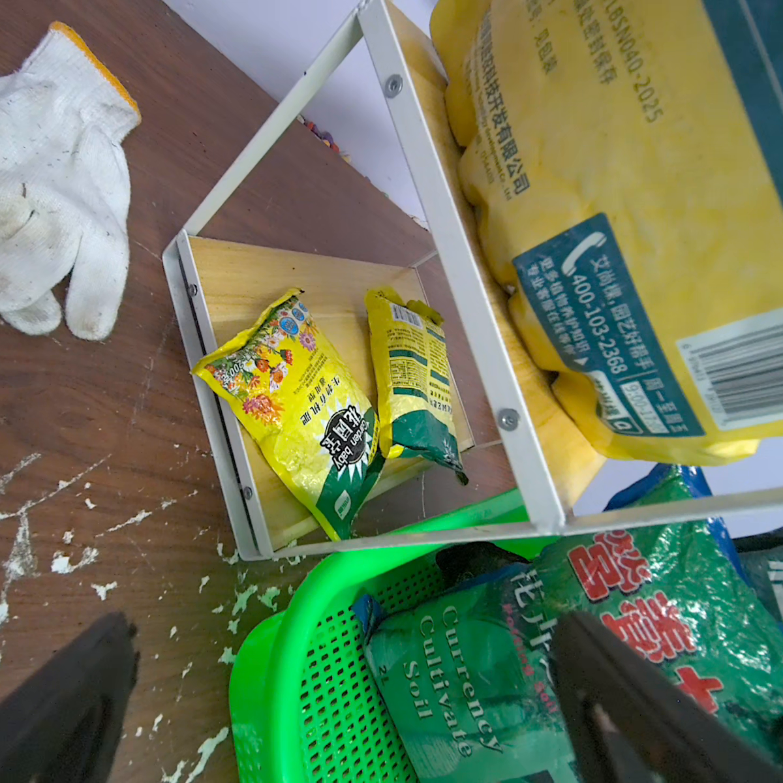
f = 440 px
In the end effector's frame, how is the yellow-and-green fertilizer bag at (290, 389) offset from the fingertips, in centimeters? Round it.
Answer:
Shift 3 cm left, 4 cm down and 18 cm forward.
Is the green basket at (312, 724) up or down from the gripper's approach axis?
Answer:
In the gripper's own frame, pointing straight at the green basket at (312, 724) requires the gripper to move down.
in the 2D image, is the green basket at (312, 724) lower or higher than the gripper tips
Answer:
The green basket at (312, 724) is lower in the 2D image.
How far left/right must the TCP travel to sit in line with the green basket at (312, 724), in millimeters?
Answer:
For the green basket at (312, 724): 16 mm left.
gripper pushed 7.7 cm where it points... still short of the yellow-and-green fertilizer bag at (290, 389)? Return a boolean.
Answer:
True
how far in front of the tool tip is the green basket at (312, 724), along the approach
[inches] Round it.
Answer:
4 in forward.
